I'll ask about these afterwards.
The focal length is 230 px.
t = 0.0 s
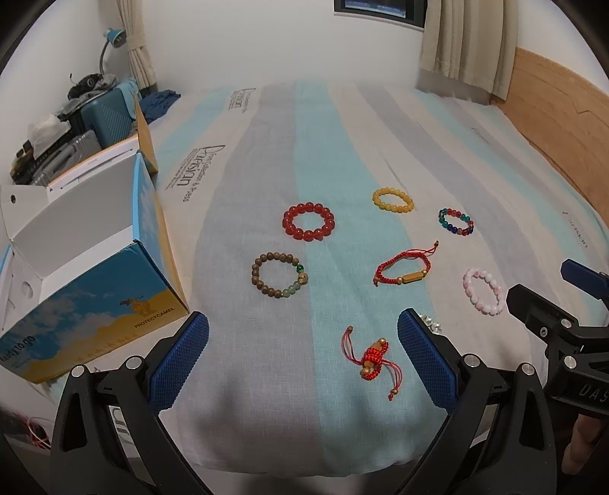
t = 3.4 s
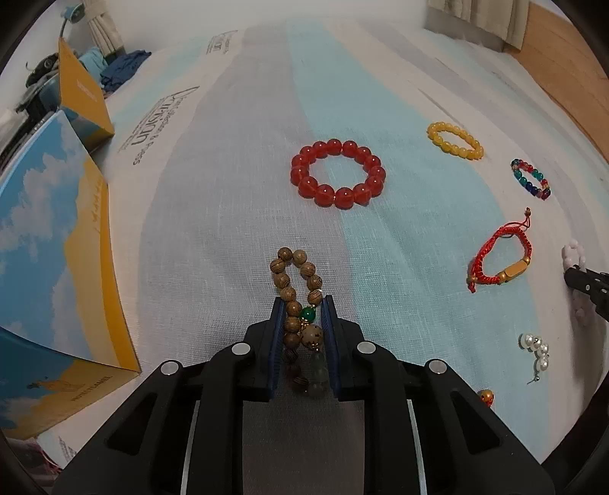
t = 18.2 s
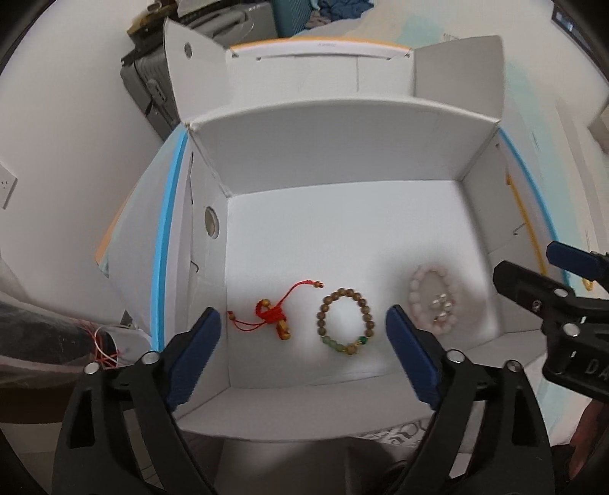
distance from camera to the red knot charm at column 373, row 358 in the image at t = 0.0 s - 19.5 cm
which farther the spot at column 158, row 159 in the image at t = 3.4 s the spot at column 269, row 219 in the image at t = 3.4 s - The spot at column 158, row 159 in the image at t = 3.4 s
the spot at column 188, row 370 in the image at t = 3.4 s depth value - 6.8 cm
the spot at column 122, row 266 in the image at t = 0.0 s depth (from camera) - 15.0 cm
